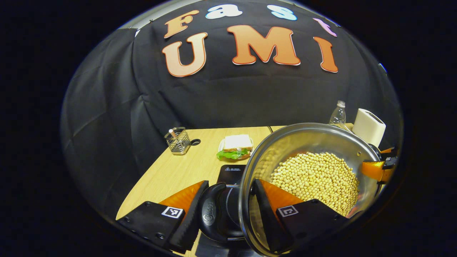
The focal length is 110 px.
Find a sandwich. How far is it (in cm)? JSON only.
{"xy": [237, 149], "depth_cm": 41.0}
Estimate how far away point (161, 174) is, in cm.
36.0
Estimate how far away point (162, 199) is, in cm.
24.6
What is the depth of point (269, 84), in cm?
52.3
